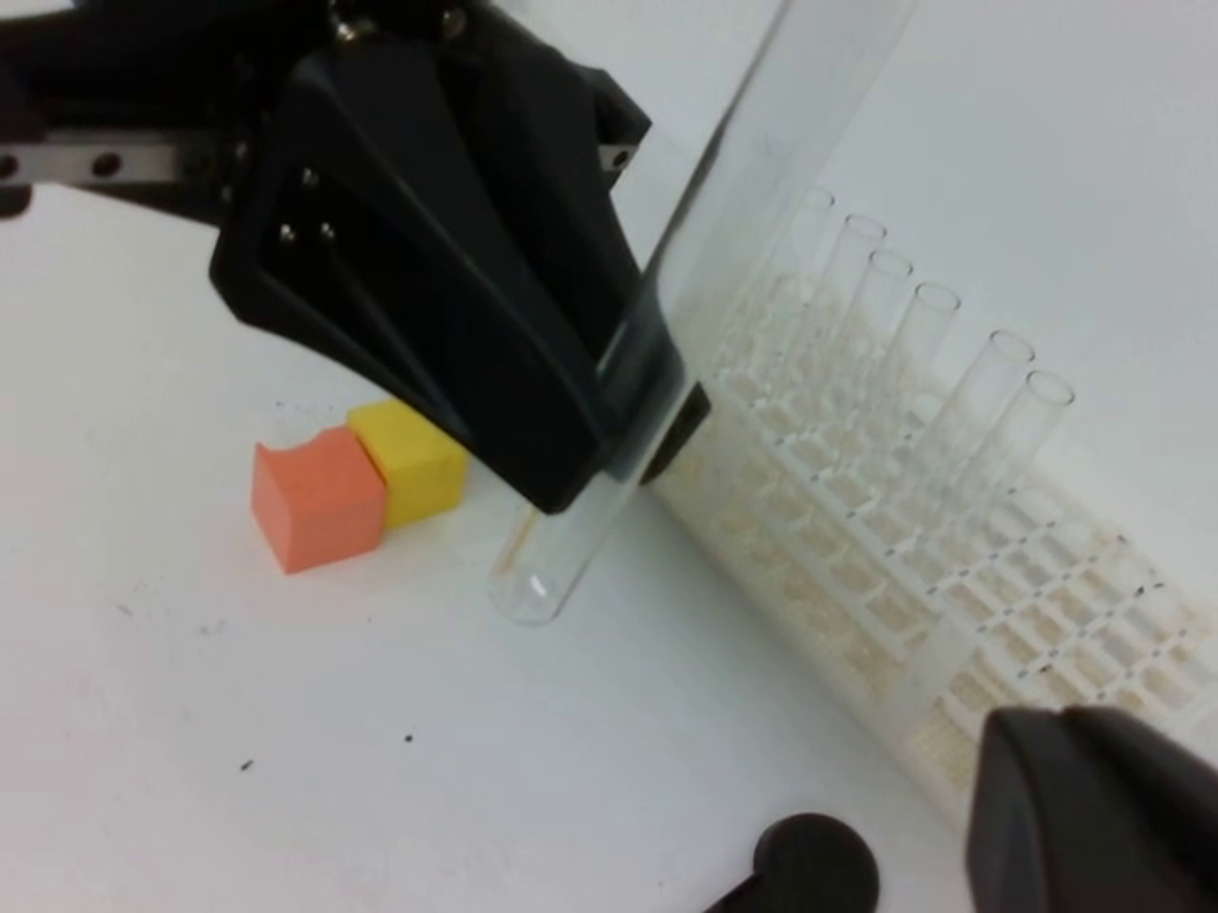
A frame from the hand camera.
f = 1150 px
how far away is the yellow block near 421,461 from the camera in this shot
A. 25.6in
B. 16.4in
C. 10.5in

B.

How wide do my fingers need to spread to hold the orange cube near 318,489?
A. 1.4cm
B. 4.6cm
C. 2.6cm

B.

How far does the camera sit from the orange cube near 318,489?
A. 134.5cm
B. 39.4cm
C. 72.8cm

B.

